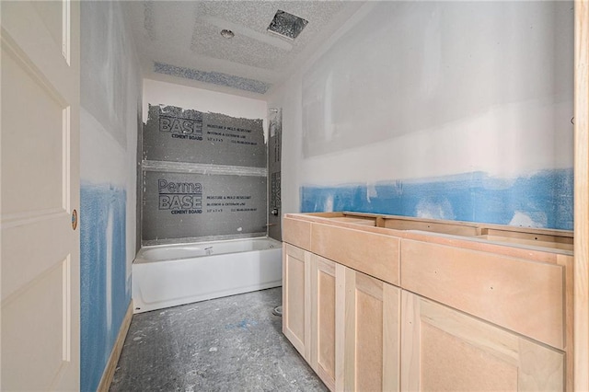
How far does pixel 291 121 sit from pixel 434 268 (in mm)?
2486

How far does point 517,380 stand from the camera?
0.67m

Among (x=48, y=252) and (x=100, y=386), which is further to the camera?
(x=100, y=386)

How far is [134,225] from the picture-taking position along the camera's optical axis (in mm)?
2619

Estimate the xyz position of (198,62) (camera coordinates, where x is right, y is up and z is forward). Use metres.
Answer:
(-1.03, 1.44, 2.68)

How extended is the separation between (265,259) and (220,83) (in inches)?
90.3

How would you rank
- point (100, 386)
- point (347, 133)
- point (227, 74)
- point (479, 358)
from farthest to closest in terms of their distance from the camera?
point (227, 74) → point (347, 133) → point (100, 386) → point (479, 358)

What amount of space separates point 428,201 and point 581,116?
95 centimetres

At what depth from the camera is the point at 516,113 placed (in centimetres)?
107

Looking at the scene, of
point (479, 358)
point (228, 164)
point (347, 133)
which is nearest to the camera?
point (479, 358)

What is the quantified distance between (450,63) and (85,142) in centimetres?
186

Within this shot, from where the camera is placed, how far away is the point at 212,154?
137 inches

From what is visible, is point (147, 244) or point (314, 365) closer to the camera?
point (314, 365)

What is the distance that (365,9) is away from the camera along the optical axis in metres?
1.85

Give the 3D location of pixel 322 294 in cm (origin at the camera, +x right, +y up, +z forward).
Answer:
(16, -57, 144)

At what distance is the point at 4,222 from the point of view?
0.40 m

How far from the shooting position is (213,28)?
6.97 ft

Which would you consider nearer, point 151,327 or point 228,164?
point 151,327

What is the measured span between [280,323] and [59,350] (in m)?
1.74

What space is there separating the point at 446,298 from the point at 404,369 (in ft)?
1.17

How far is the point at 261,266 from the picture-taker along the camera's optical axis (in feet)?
9.60

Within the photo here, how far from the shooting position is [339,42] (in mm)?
2150

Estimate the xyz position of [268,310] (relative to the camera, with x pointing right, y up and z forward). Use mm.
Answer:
(-251, -1096, 2391)
